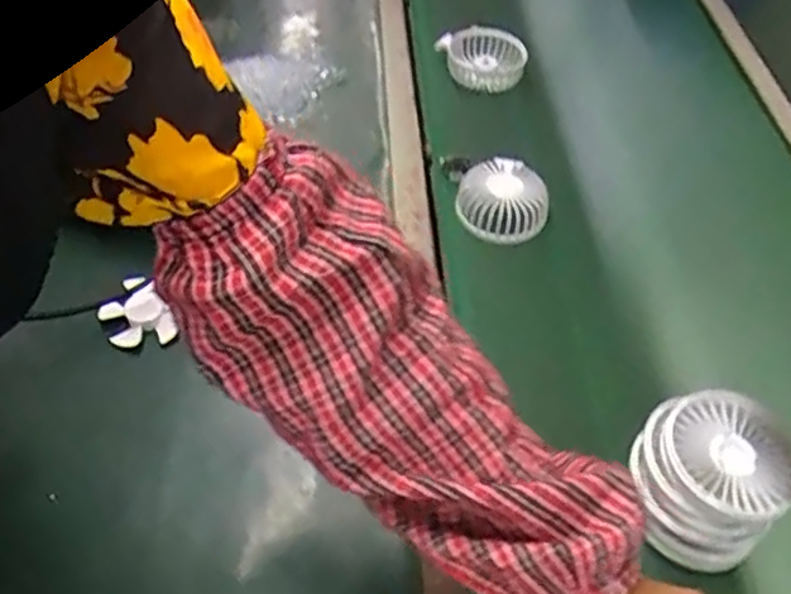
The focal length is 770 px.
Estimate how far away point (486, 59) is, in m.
0.93
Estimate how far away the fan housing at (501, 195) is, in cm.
77.3
